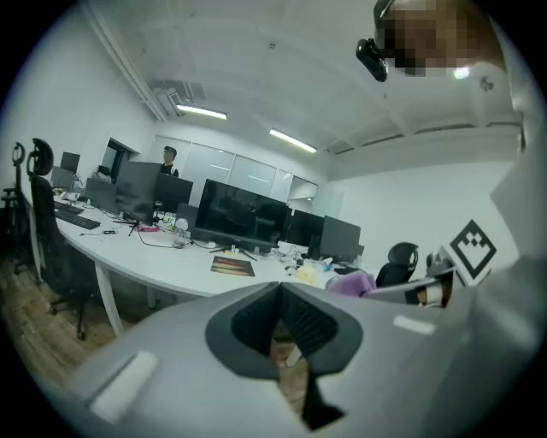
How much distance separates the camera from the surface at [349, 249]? Approximately 131cm
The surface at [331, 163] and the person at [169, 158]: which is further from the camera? The surface at [331, 163]
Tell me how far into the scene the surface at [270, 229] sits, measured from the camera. Approximately 98cm
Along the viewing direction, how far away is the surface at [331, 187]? Approximately 375cm
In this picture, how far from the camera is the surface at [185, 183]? Approximately 120cm
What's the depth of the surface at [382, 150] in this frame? Approximately 250cm
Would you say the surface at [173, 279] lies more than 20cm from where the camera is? Yes
